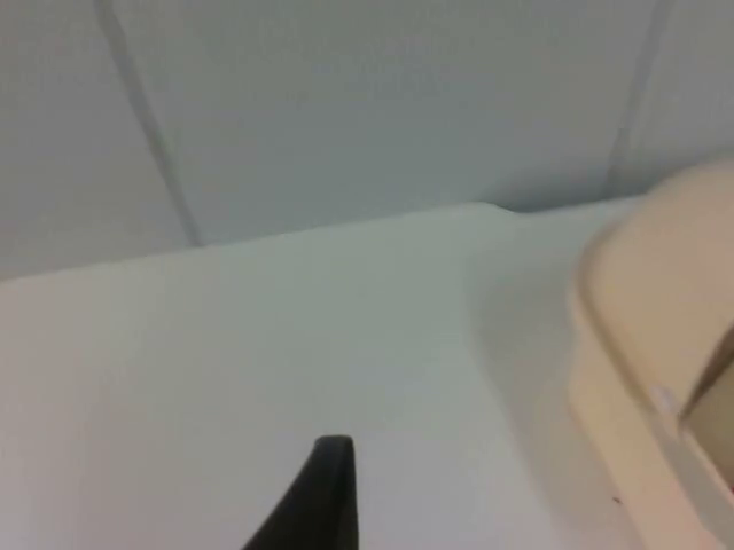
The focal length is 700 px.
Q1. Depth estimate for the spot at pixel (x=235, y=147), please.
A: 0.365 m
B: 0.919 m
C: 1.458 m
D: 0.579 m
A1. D

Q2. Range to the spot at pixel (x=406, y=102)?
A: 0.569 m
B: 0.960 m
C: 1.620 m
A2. A

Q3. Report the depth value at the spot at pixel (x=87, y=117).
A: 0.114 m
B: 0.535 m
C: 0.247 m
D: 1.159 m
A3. B

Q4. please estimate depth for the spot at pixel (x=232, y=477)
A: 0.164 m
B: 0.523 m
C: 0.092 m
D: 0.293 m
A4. B

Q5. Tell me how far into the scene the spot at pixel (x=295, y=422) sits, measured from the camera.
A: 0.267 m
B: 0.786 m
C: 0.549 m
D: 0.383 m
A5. C

